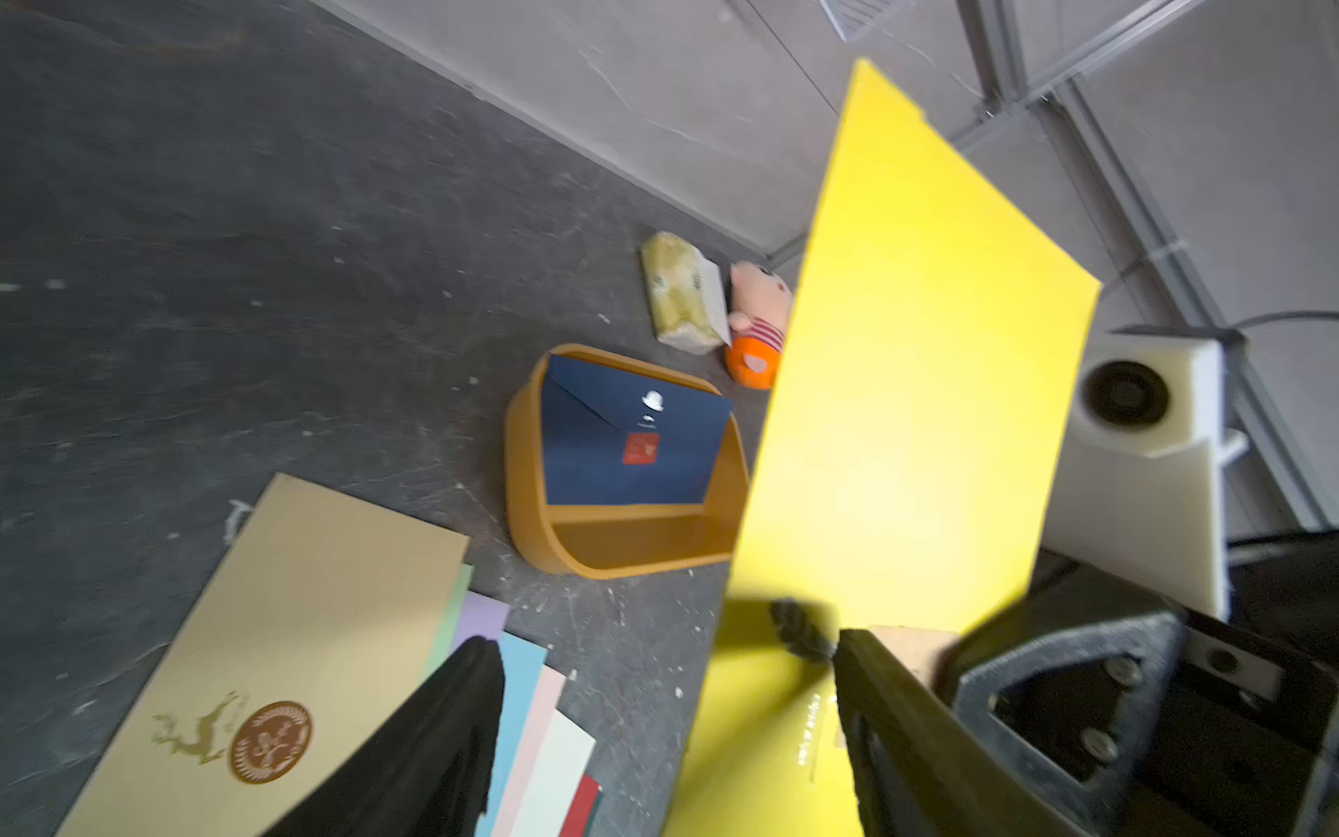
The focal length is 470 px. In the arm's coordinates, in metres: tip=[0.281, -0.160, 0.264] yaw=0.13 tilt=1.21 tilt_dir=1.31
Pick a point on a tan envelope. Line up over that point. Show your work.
Tan envelope: pixel (290, 625)
Where the gripper would land: (328, 706)
Error right in the picture ≈ -0.030 m
Error up in the picture ≈ 0.033 m
Picture right, in the arm's axes = (cos(yaw), sin(yaw)) = (cos(0.13), sin(0.13)) = (0.992, 0.130)
Picture up, in the arm's axes = (-sin(yaw), cos(yaw)) = (-0.130, 0.992)
Move = error right × picture right + error up × picture up = -0.030 × (0.992, 0.130) + 0.033 × (-0.130, 0.992) = (-0.034, 0.029) m
New position = tip + move = (0.281, -0.160) + (-0.034, 0.029) = (0.247, -0.131) m
Length of the move = √((-0.034)² + 0.029²) = 0.045 m
Already lined up (within 0.02 m)? 0.045 ≥ 0.02, so no
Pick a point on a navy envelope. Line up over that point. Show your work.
Navy envelope: pixel (625, 450)
Where the gripper would land: (328, 706)
Error right in the picture ≈ 0.146 m
Error up in the picture ≈ 0.175 m
Picture right, in the arm's axes = (cos(yaw), sin(yaw)) = (cos(0.13), sin(0.13)) = (0.992, 0.130)
Picture up, in the arm's axes = (-sin(yaw), cos(yaw)) = (-0.130, 0.992)
Move = error right × picture right + error up × picture up = 0.146 × (0.992, 0.130) + 0.175 × (-0.130, 0.992) = (0.122, 0.193) m
New position = tip + move = (0.281, -0.160) + (0.122, 0.193) = (0.403, 0.033) m
Length of the move = √(0.122² + 0.193²) = 0.228 m
Already lined up (within 0.02 m)? 0.228 ≥ 0.02, so no
